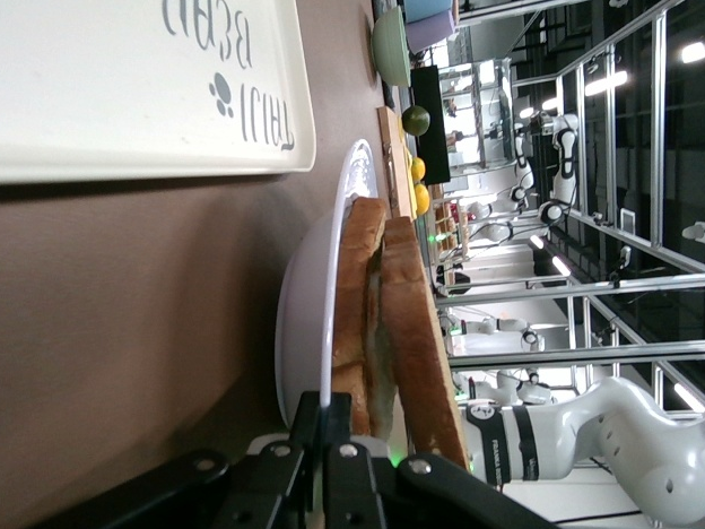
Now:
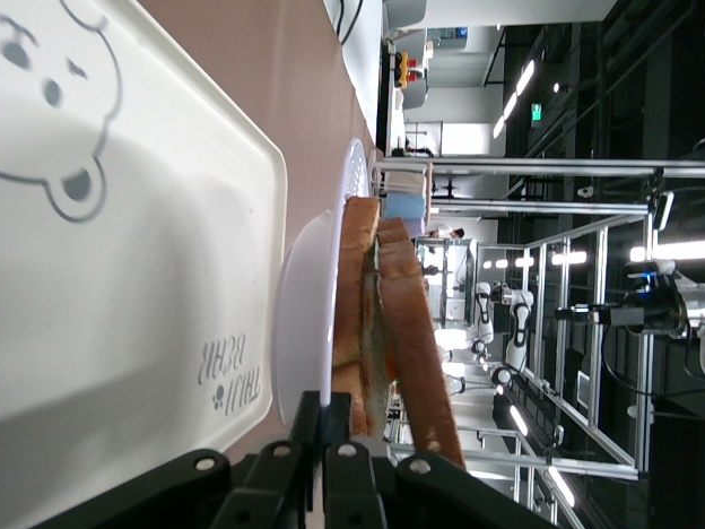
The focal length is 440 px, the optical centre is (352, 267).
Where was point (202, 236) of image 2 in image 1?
out of view
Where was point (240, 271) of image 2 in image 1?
out of view
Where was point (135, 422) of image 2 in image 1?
out of view
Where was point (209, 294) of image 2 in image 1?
out of view
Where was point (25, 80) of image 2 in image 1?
out of view
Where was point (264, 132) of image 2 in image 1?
out of view
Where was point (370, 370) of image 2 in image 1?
moved
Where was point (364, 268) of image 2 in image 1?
moved
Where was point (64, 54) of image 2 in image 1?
out of view
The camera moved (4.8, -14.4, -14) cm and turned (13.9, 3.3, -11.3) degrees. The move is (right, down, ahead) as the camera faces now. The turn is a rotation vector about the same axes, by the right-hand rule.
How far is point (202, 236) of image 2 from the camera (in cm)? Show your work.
In image 1: out of view, so can't triangulate
Estimated depth ≈ 31.2 cm
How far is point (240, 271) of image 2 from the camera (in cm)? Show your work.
In image 1: out of view, so can't triangulate
Estimated depth ≈ 38.1 cm
